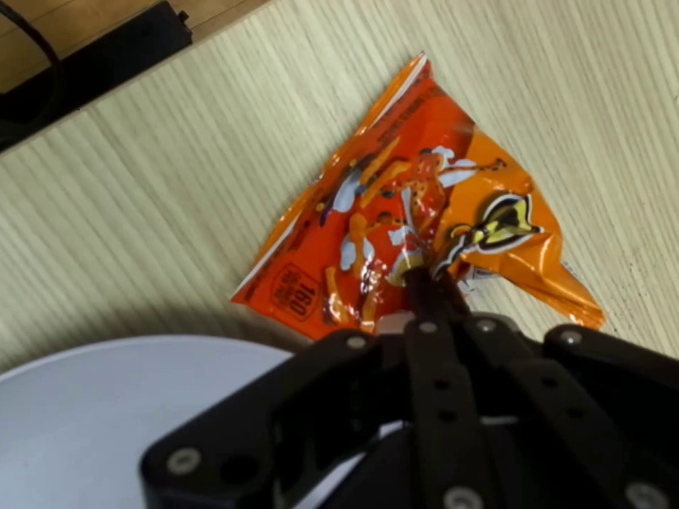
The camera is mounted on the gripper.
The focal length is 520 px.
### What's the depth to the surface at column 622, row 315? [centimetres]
The depth is 24.9 cm.

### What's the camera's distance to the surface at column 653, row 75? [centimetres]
Somewhere near 23.2 cm.

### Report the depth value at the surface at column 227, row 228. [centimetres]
Roughly 20.6 cm.

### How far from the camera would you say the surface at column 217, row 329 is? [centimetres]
It's roughly 21.1 cm from the lens.

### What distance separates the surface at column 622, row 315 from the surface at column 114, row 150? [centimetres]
approx 23.7 cm

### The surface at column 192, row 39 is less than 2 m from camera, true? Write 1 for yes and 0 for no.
1

